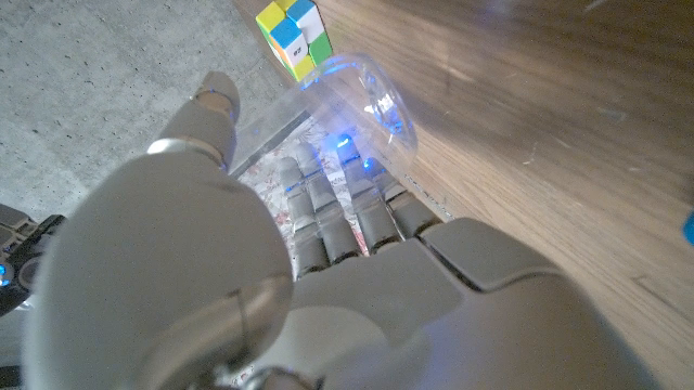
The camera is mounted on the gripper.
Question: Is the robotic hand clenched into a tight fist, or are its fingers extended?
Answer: Its fingers are extended.

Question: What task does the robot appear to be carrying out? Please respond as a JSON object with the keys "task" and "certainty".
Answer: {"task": "grasping or reaching for a clear transparent container", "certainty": "moderate"}

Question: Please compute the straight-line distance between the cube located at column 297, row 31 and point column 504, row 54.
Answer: 7.5 inches

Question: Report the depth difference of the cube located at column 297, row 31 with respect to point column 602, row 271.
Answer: 3.6 inches

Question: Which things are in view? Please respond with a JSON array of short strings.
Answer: ["grey robotic hand", "clear transparent container", "multicoloured puzzle cube", "wooden surface", "grey concrete-like surface", "dark mechanical object at the left edge", "blue object at the right edge"]

